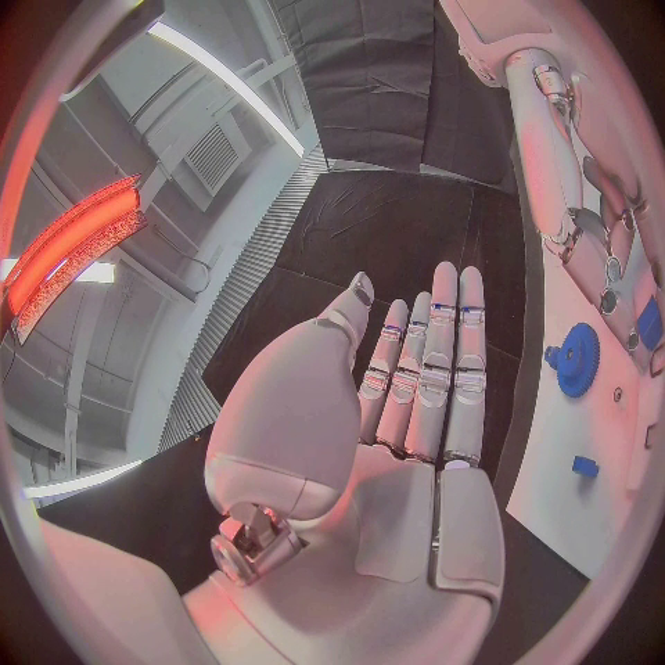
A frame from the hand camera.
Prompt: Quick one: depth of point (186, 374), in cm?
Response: approx. 114.4 centimeters

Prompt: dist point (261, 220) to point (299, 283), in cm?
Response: approx. 79.9 centimeters

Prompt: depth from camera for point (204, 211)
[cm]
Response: approx. 158.1 centimeters

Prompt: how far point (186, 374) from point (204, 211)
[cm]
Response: approx. 141.3 centimeters

